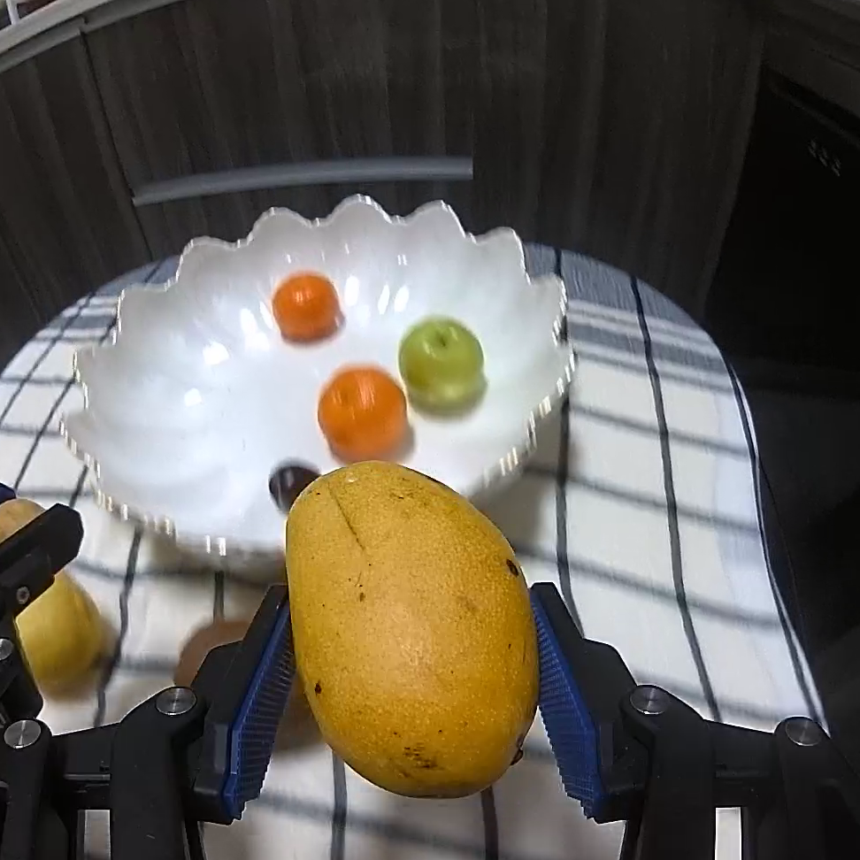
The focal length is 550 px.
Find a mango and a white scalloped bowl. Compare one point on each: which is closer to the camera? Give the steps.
Mango: at (410, 601), depth: about 9.3 cm
White scalloped bowl: at (198, 401), depth: about 33.6 cm
Compare the depths: 9.3 < 33.6
Closer to the camera: mango
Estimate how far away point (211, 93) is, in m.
0.66
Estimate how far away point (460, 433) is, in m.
0.30
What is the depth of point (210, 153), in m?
0.74
